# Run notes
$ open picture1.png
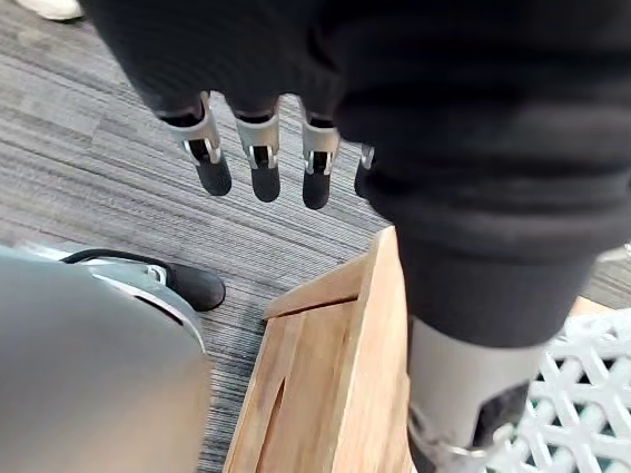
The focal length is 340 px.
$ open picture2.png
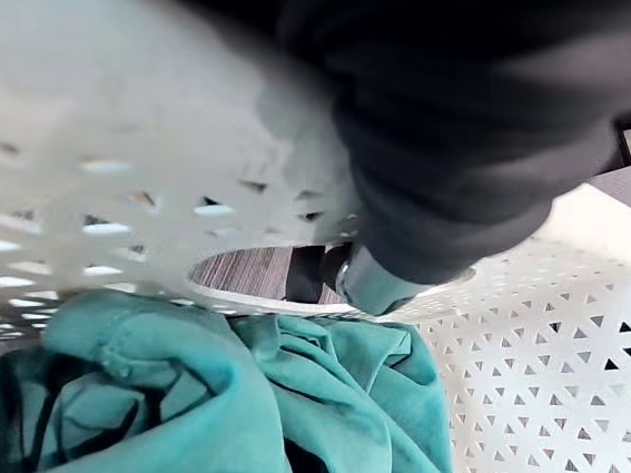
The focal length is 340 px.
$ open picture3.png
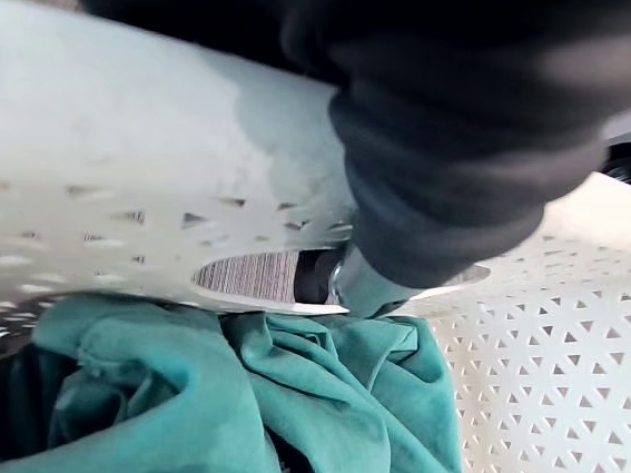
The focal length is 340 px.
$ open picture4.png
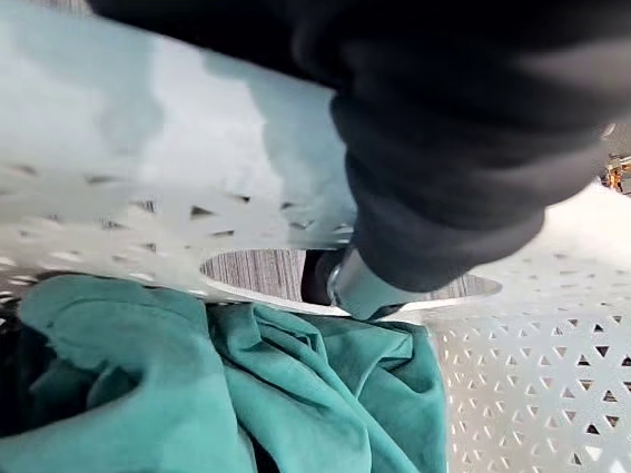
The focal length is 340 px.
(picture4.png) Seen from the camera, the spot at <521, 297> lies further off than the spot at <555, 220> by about 0.071 m.
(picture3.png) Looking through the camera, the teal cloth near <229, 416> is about 0.091 m away.
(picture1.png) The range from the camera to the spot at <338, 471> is 0.154 m.
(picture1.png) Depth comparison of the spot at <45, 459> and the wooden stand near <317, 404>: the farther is the wooden stand near <317, 404>.
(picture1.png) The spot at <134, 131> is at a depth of 0.604 m.
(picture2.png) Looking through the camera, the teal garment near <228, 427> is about 0.089 m away.
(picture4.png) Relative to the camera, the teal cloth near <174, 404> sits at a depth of 0.097 m.
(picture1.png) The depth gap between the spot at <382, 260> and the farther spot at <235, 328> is 0.384 m.
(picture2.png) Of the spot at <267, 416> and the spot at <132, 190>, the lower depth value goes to the spot at <132, 190>.
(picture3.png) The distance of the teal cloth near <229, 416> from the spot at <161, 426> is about 0.017 m.
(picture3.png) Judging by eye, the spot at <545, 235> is 0.107 m from the camera.
